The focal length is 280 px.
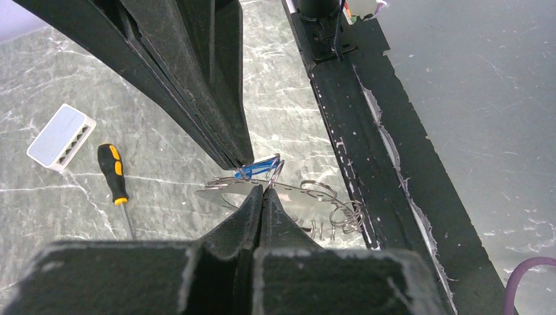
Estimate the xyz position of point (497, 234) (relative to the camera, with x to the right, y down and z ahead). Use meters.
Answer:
(0.245, 0.084, 0.312)

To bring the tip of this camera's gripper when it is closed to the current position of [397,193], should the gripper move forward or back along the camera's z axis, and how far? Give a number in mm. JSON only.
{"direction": "forward", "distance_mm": 200}

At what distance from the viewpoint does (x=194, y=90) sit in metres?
0.101

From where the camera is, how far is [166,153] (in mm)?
439

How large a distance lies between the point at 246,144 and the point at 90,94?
52.4 centimetres

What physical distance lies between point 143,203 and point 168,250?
16.83 inches

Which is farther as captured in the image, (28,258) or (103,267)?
(28,258)

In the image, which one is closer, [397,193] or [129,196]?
[397,193]

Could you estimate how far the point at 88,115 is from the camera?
1.637 feet

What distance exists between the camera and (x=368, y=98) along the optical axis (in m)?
0.399

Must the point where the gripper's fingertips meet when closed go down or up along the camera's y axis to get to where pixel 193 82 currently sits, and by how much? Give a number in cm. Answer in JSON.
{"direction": "up", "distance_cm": 4.5}

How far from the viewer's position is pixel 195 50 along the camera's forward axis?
9.9 cm

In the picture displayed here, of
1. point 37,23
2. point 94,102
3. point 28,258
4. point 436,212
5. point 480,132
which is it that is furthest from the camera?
point 37,23

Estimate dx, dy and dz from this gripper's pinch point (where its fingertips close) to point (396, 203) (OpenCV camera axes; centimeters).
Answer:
(15.2, 3.6, 19.6)

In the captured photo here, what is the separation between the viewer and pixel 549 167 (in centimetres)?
32.5

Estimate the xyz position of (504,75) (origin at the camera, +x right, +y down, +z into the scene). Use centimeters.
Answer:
(30.3, -11.2, 37.2)

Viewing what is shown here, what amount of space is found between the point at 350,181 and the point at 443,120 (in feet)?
0.478

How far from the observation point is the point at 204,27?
0.109 metres

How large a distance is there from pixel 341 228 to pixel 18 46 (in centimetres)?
76.6

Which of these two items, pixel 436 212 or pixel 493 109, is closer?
pixel 436 212

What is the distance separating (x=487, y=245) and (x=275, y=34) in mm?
422

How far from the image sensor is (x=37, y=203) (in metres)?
0.455

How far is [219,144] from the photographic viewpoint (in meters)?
0.116

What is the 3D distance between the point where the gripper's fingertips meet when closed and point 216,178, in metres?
0.270

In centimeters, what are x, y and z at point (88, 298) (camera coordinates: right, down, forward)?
(-2.0, 1.5, 3.0)

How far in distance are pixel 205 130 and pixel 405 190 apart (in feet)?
1.000

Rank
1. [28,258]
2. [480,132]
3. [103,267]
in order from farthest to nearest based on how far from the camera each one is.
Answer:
[28,258]
[480,132]
[103,267]
